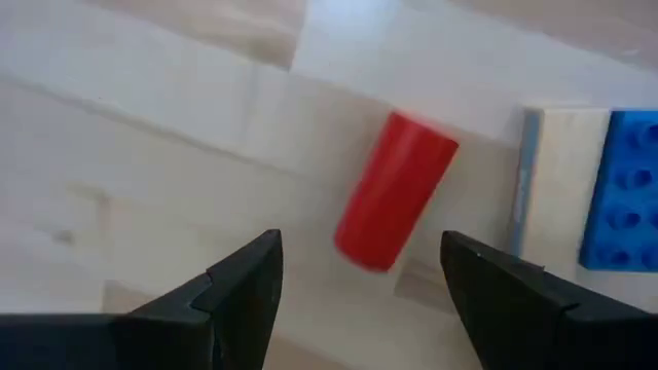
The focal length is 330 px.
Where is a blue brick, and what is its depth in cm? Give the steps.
Location: (622, 190)
Endpoints: (618, 111), (618, 270)
Apparent size = 270 - 111 = 159 px
Real size ≈ 6.4 cm
Distance from the camera = focal length · real size / apparent size = 330 · 6.4 / 159 = 13.3 cm
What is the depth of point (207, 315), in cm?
5.7
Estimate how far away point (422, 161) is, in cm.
12.9
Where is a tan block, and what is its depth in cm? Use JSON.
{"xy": [556, 185], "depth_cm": 13.4}
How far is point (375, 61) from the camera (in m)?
0.140
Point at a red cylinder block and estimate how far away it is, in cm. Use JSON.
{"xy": [396, 192], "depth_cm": 13.3}
